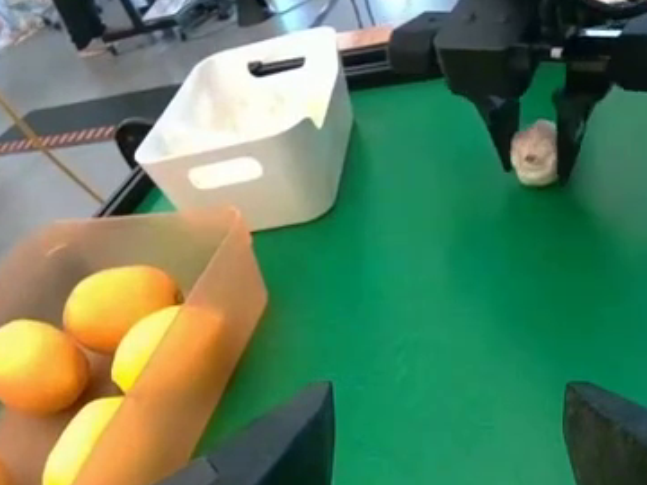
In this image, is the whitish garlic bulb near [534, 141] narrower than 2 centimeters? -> no
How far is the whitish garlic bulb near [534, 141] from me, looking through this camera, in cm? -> 39.5 centimeters.
